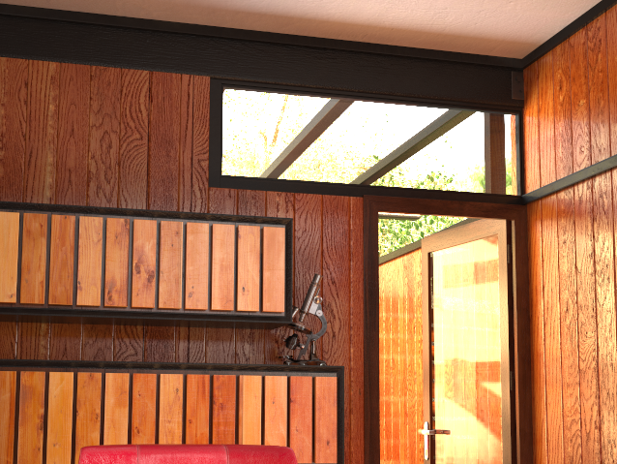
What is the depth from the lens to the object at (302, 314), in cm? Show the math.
Edges: (316, 273), (312, 365)
Real size parallel to the image plane ≈ 34.6 cm
Size in pixels = sqrt((316 - 312)^2 + (365 - 273)^2) = 92 px
Focal length ≈ 860 px
Depth = focal length * real size / size in pixels = 860 * 34.6 / 92 = 323.4 cm
